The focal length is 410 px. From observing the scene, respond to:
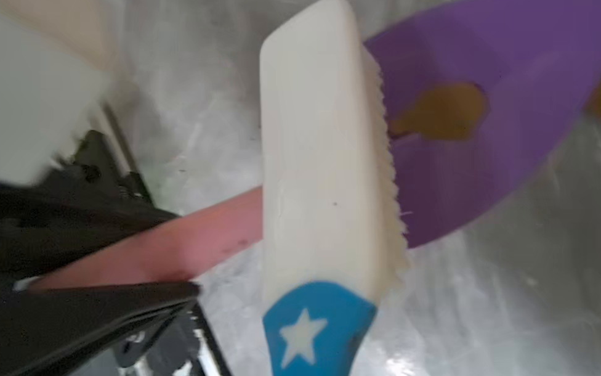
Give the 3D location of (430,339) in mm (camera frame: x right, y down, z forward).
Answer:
(61, 68, 193)

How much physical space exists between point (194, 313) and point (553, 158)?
230 mm

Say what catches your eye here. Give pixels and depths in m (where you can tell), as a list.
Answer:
- white brush [314,142]: 0.112 m
- hand trowel [505,65]

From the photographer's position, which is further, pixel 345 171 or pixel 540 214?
pixel 540 214

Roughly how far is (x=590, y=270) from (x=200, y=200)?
0.232 meters

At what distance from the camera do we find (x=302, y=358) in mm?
84

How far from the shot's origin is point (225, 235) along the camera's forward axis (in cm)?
14.9

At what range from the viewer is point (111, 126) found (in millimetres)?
385

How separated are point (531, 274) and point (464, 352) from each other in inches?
1.69

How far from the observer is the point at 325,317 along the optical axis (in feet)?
0.287

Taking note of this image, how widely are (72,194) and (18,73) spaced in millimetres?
91

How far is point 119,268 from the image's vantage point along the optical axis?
139 mm

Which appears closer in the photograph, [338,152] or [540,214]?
[338,152]

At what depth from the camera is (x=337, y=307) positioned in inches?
3.45

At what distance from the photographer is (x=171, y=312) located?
151 millimetres

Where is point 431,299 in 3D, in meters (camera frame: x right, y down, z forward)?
(0.062, 0.050, 0.196)

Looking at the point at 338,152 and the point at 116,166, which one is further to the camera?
the point at 116,166

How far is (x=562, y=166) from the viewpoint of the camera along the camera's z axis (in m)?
0.176
